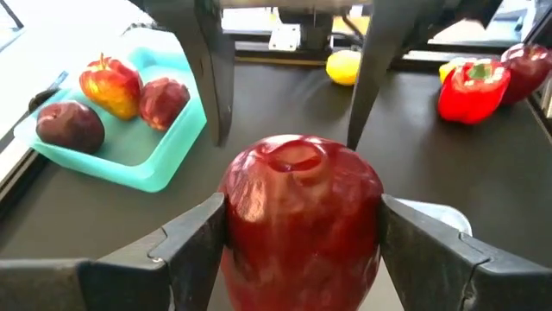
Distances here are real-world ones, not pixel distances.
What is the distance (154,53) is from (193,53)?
15.80 inches

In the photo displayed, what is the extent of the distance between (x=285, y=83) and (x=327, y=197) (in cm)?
41.1

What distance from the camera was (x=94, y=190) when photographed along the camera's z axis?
356 mm

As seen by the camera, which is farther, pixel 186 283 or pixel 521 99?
pixel 521 99

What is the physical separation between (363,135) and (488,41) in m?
0.351

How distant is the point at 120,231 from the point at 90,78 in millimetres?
209

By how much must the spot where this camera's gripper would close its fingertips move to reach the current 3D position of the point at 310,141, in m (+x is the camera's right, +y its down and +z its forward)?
(0.002, -0.026, -0.003)

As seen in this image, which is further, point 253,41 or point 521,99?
point 253,41

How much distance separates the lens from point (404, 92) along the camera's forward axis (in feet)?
1.500

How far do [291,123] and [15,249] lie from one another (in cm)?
36.7

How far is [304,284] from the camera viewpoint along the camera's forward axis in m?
0.089

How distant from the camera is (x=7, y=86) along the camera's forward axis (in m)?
0.495

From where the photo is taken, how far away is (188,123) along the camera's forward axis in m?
0.360

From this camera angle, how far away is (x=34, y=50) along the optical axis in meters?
0.563

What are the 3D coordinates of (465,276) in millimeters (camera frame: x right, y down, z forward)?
(41, 26, 60)

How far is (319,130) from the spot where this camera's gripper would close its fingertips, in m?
0.309

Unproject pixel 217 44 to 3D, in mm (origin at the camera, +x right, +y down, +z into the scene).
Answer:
(-34, -64, 156)

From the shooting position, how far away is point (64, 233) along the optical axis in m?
0.322

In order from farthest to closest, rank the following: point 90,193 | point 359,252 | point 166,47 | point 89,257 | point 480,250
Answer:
1. point 166,47
2. point 90,193
3. point 89,257
4. point 359,252
5. point 480,250

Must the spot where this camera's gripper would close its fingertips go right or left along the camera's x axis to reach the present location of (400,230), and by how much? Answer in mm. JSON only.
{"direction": "right", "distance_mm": 27}

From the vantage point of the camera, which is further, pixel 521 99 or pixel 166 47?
pixel 166 47

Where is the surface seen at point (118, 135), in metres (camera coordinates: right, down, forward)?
(-0.235, -0.034, 0.408)

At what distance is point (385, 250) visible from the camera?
0.314 ft

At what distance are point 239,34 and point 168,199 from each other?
36.7 cm

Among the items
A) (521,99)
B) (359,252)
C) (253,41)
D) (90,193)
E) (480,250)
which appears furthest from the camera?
(253,41)

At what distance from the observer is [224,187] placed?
107 mm

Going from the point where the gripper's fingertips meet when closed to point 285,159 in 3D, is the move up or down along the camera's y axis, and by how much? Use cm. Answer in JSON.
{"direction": "up", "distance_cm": 1.9}
